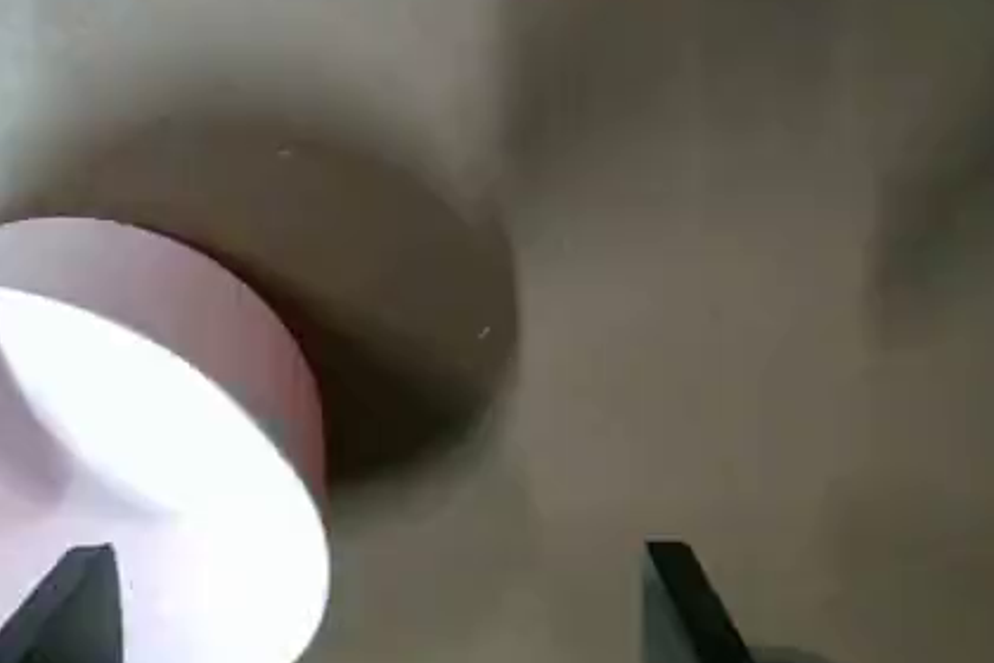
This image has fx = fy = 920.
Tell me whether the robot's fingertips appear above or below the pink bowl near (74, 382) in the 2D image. below
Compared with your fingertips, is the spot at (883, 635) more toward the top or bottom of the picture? bottom
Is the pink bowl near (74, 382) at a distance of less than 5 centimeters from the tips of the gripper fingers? no
